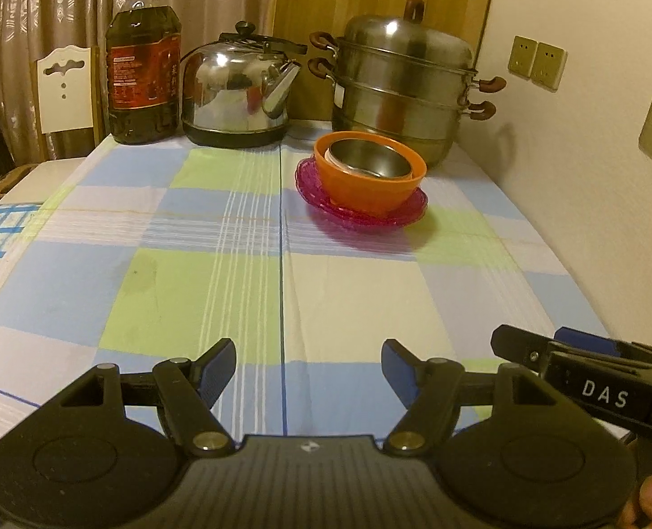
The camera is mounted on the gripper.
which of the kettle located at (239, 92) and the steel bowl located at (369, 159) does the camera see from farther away the kettle
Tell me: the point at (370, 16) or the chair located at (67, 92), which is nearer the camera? the point at (370, 16)
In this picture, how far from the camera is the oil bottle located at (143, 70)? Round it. about 48 cm
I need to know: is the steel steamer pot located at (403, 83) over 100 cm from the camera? nope
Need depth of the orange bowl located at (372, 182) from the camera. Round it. about 37 cm
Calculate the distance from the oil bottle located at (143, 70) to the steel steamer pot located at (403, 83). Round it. about 48 cm
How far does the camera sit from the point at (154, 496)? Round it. about 4 cm
